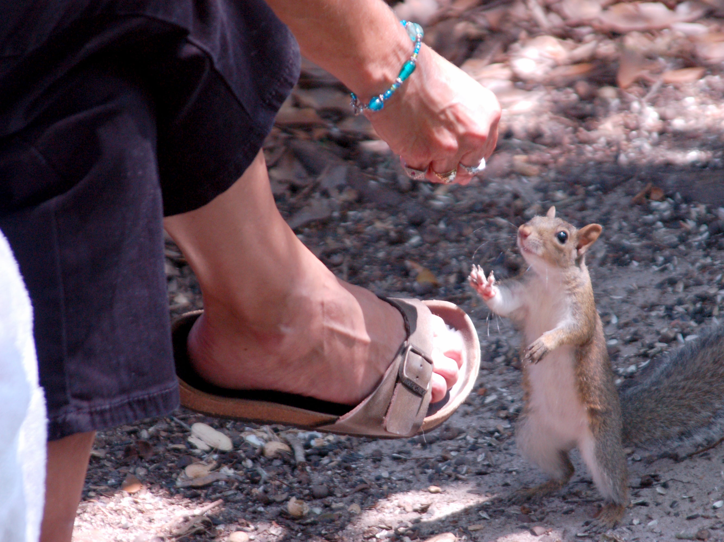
[INFO] which bigger the beaded bracelet vs the brown leather sandal: the brown leather sandal
[INFO] the sandal buckle real width: 2.6 centimeters
[INFO] the brown leather sandal grip opening: 10.6 centimeters
[INFO] real length of the sandal buckle: 4.1 centimeters
